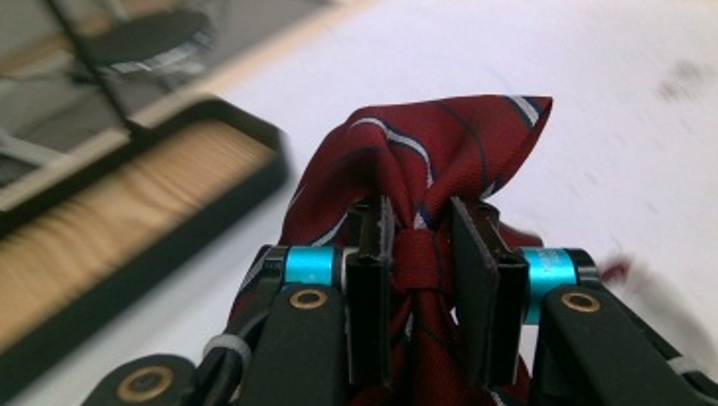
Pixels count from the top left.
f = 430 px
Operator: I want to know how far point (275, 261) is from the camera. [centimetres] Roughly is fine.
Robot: ~9 cm.
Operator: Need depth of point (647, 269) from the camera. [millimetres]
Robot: ~184 mm.
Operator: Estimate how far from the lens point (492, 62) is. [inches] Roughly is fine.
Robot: ~13 in.
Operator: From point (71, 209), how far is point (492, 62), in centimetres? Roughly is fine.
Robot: ~29 cm.
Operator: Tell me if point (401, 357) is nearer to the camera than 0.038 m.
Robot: No.
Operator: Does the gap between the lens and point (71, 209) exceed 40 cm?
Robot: No.
